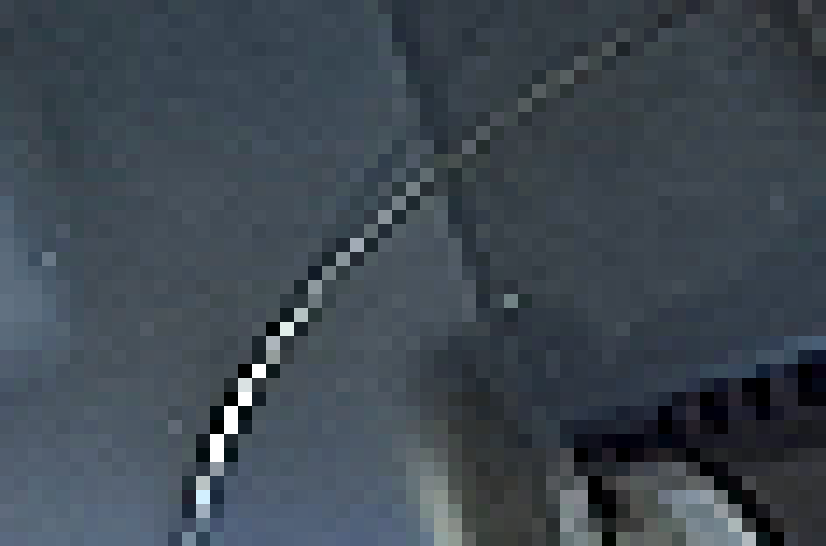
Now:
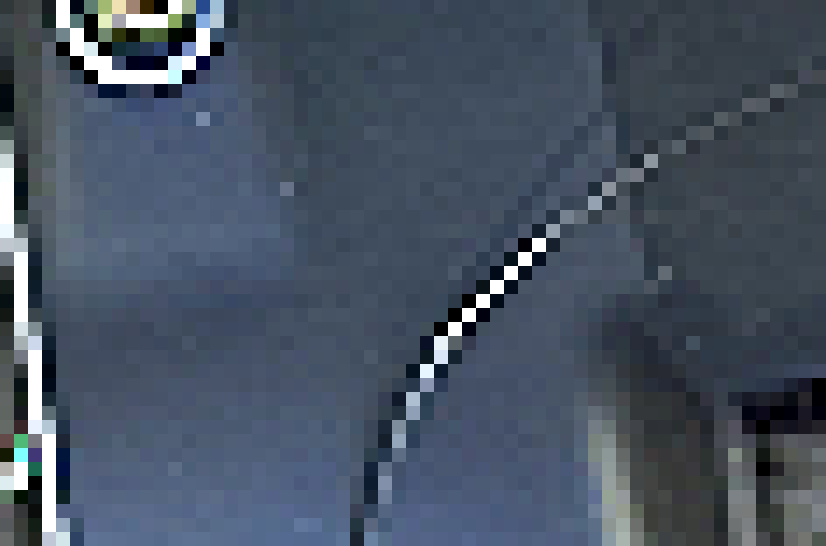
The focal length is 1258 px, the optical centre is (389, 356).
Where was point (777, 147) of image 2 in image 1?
[629, 139]
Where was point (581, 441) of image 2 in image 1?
[409, 493]
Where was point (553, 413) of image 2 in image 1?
[375, 465]
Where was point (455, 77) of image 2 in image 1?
[237, 112]
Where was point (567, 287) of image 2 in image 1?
[376, 325]
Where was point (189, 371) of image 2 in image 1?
out of view
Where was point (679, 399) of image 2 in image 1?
[508, 438]
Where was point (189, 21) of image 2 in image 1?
out of view
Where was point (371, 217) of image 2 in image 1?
[153, 277]
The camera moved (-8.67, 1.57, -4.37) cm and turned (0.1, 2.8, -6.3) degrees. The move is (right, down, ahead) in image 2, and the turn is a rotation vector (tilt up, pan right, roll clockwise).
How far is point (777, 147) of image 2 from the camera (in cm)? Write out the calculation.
Same point in image 1: (629, 139)
Lens distortion: small
Without the rotation = (629, 139) rotated by (-0.1, -2.8, 6.3) degrees = (588, 167)
Shift in x = 588 - 777 = -189 px
Pixels from centre = 588 - 389 = 199 px
Depth = (focal length * move right - pixels from centre * move ahead) / shift = (1258 * (-8.67) - 199 * (-4.37)) / (-189) = (-10906.86 - (-869.63)) / (-189) = -10037.23 / (-189) = 53.1 cm
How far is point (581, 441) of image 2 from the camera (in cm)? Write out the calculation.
Same point in image 1: (409, 493)
Lens distortion: small
Without the rotation = (409, 493) rotated by (-0.1, -2.8, 6.3) degrees = (332, 493)
Shift in x = 332 - 581 = -249 px
Pixels from centre = 332 - 389 = -57 px
Depth = (focal length * move right - pixels from centre * move ahead) / shift = (1258 * (-8.67) - (-57) * (-4.37)) / (-249) = (-10906.86 - 249.09) / (-249) = -11155.95 / (-249) = 44.8 cm
